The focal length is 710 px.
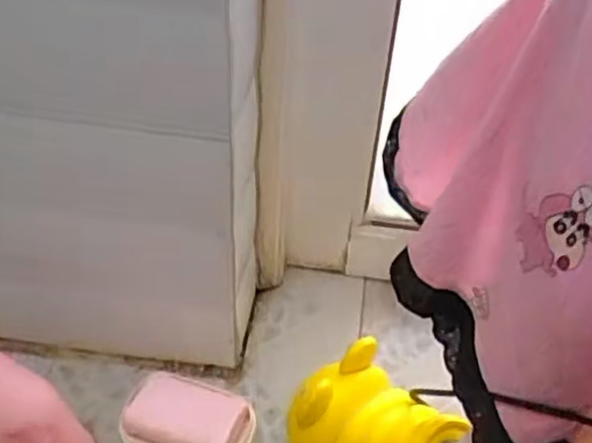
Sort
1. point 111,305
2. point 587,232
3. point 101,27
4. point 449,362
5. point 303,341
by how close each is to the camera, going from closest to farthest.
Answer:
1. point 587,232
2. point 101,27
3. point 449,362
4. point 111,305
5. point 303,341

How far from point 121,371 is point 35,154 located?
0.853ft

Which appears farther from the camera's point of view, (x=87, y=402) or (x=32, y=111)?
(x=87, y=402)

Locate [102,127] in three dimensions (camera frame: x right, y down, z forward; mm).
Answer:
(-139, -68, 510)

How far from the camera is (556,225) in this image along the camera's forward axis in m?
0.394

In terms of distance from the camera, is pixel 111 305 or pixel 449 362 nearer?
pixel 449 362

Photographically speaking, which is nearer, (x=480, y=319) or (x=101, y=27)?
(x=101, y=27)

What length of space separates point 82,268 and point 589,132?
0.447 meters

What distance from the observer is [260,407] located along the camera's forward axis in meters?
0.690

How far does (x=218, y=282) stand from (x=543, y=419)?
0.295 m

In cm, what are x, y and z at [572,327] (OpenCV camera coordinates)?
(16.6, 6.3, 42.1)

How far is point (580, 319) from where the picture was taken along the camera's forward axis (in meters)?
0.417

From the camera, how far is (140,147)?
0.526m

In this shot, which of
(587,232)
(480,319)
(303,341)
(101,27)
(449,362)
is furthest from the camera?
(303,341)

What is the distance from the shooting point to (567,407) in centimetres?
45.2

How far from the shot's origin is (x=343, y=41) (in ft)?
2.053

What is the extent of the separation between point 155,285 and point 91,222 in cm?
8.5

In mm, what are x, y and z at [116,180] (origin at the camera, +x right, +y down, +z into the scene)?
(-141, -33, 560)

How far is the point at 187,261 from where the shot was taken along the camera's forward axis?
0.617 metres

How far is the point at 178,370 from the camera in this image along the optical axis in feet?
2.350

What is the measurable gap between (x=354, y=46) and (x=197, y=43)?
212mm

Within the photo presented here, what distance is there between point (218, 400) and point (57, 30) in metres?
0.363

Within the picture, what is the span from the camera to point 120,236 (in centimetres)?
61.0
